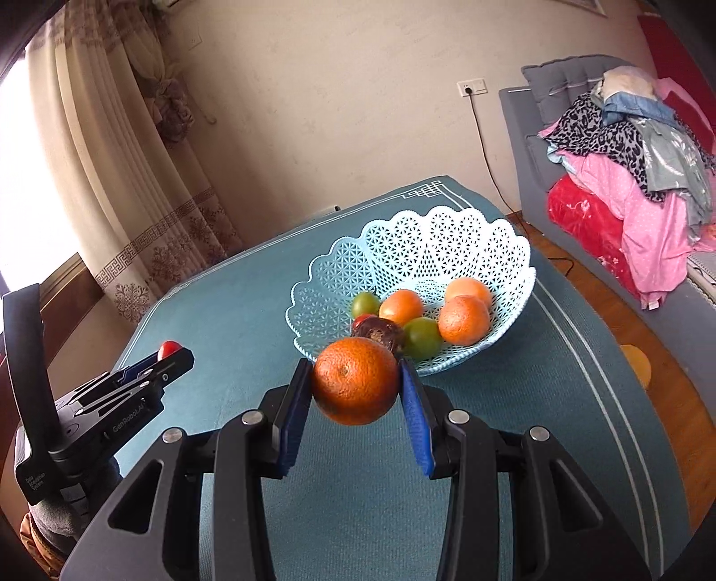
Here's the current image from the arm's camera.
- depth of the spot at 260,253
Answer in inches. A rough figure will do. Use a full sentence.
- Seen from the camera, the spot at 260,253 lies at a depth of 22 in.
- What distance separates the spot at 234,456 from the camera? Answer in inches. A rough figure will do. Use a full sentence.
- Looking through the camera, the spot at 234,456 is about 2 in away.
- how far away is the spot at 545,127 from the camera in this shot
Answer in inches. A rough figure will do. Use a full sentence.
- From the viewpoint of this photo, the spot at 545,127 is 42 in away.
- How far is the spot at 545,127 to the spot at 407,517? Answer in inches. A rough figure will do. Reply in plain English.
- Straight-line distance, the spot at 545,127 to the spot at 407,517: 70 in.
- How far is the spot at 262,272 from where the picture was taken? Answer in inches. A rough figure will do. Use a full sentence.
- The z-distance from the camera to the spot at 262,272 is 19 in.
